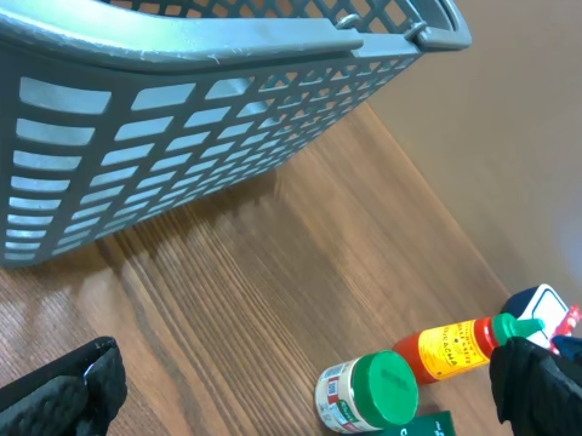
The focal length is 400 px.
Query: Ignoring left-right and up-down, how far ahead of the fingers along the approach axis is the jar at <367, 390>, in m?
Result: 0.173 m.
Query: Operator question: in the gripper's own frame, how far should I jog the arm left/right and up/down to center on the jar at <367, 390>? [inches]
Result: 1.9 in right, 8.5 in down.
